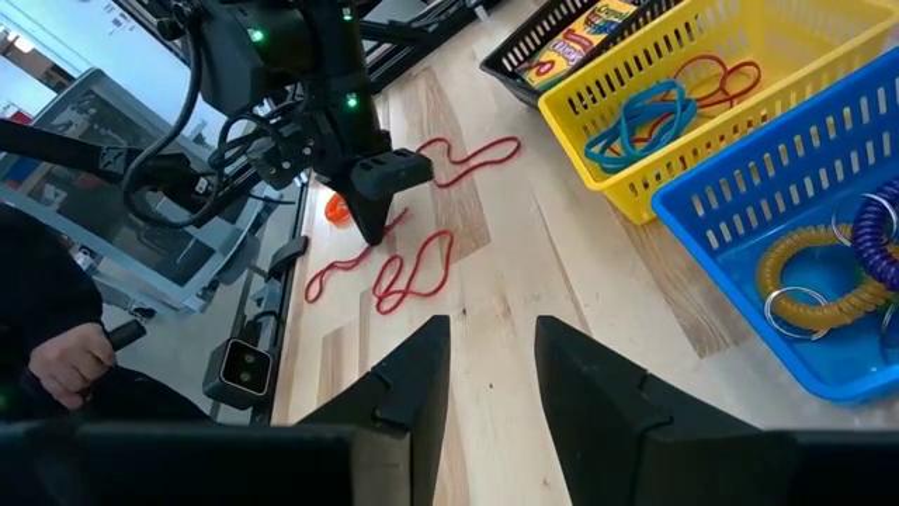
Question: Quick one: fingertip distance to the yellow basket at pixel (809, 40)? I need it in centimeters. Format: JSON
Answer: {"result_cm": 28}

